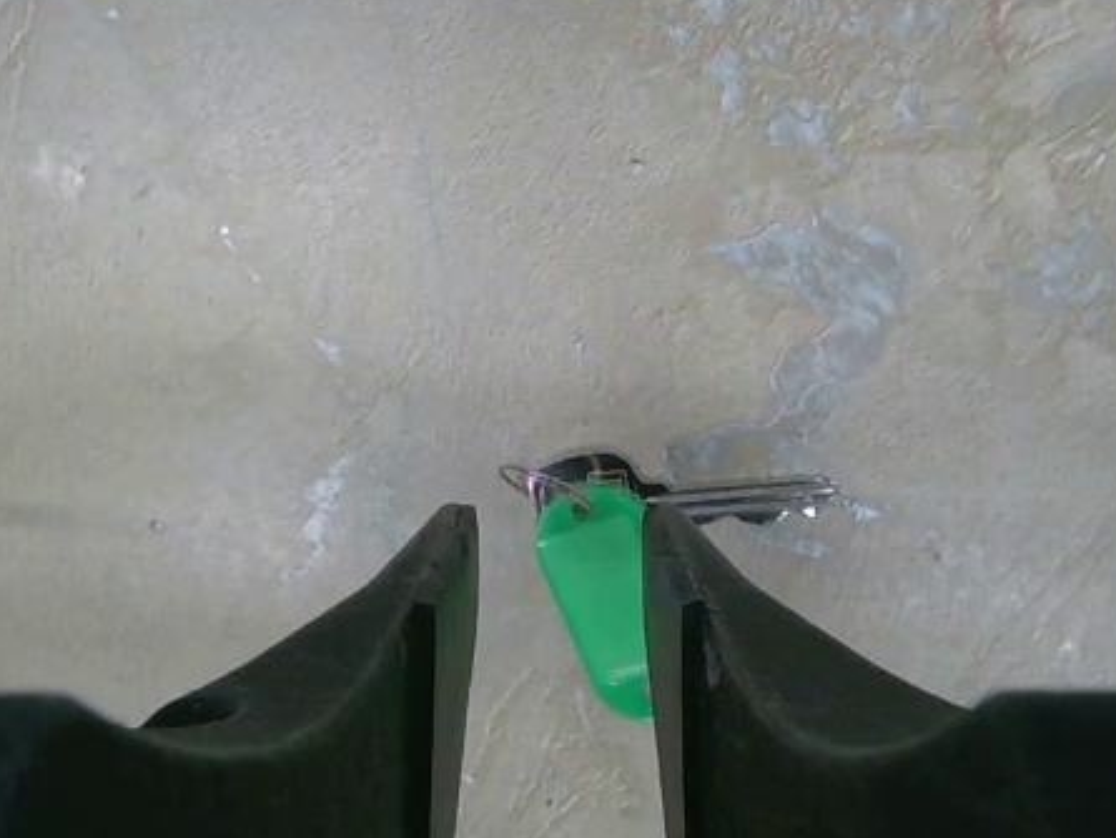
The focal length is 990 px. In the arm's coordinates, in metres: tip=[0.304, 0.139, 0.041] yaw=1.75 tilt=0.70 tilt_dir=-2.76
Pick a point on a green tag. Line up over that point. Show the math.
Green tag: at (590, 550)
Spot straight below the gripper: (585, 476)
Gap right in the image: about 0.001 m
Gap up in the image: about -0.012 m
Image right, in the arm's axes = (cos(yaw), sin(yaw)) = (cos(1.75), sin(1.75)) = (-0.178, 0.984)
Image up, in the arm's axes = (-sin(yaw), cos(yaw)) = (-0.984, -0.178)
Move = gap right * image right + gap up * image up = 0.001 * (-0.178, 0.984) + (-0.012) * (-0.984, -0.178) = (0.012, 0.003) m
New position = tip + move = (0.304, 0.139) + (0.012, 0.003) = (0.316, 0.142) m
Length of the move = sqrt(0.012^2 + 0.003^2) = 0.012 m
Lined up before the move (within 0.02 m)? 0.012 < 0.02, so yes
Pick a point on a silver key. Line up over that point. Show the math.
Silver key: at (763, 500)
Spot straight below the gripper: (585, 476)
Gap right in the image: about 0.031 m
Gap up in the image: about -0.004 m
Image right, in the arm's axes = (cos(yaw), sin(yaw)) = (cos(1.75), sin(1.75)) = (-0.178, 0.984)
Image up, in the arm's axes = (-sin(yaw), cos(yaw)) = (-0.984, -0.178)
Move = gap right * image right + gap up * image up = 0.031 * (-0.178, 0.984) + (-0.004) * (-0.984, -0.178) = (-0.002, 0.031) m
New position = tip + move = (0.304, 0.139) + (-0.002, 0.031) = (0.302, 0.170) m
Length of the move = sqrt((-0.002)^2 + 0.031^2) = 0.031 m
Lined up before the move (within 0.02 m)? 0.031 >= 0.02, so no
